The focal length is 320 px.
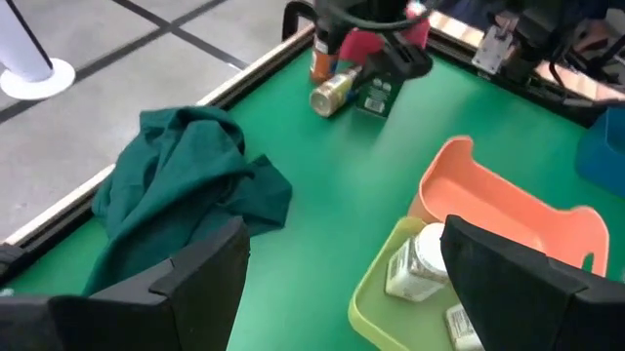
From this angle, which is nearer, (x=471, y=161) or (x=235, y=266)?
(x=235, y=266)

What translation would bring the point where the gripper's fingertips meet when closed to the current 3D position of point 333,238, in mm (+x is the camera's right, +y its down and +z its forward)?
(13, 56, 290)

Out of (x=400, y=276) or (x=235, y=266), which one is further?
(x=400, y=276)

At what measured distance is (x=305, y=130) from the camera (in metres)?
0.498

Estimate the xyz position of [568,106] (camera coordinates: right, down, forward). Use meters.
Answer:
(0.489, -0.139, 0.603)

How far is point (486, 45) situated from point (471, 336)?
62.3 centimetres

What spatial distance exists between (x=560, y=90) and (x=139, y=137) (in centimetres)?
76.9

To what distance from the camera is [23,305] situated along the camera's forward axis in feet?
0.116

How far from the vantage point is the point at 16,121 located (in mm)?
1478

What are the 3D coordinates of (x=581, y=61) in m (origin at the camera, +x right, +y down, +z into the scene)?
(2.052, -0.902, 2.413)

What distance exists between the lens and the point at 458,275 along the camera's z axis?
9.4 cm

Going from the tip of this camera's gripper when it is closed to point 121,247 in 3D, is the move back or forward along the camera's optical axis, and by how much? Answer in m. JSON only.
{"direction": "forward", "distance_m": 0.187}

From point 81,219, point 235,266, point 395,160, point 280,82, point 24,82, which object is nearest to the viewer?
point 235,266

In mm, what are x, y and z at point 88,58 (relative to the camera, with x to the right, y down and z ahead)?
(-1292, -688, 1779)

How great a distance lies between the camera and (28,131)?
145.5cm

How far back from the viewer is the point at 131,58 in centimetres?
182.2

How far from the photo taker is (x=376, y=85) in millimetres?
494

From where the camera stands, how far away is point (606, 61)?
242.8 centimetres

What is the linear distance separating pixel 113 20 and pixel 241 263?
251.8 cm

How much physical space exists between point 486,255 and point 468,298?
17 millimetres

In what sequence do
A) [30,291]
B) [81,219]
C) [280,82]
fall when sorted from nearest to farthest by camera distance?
[30,291] → [81,219] → [280,82]

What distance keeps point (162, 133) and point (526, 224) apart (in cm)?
51.7

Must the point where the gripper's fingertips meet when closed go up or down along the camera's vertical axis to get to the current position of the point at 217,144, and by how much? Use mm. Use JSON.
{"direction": "up", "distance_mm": 59}

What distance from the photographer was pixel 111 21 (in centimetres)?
199.5

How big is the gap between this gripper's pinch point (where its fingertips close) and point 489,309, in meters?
0.048

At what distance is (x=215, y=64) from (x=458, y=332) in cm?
192.7

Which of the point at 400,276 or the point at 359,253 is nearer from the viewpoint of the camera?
the point at 400,276
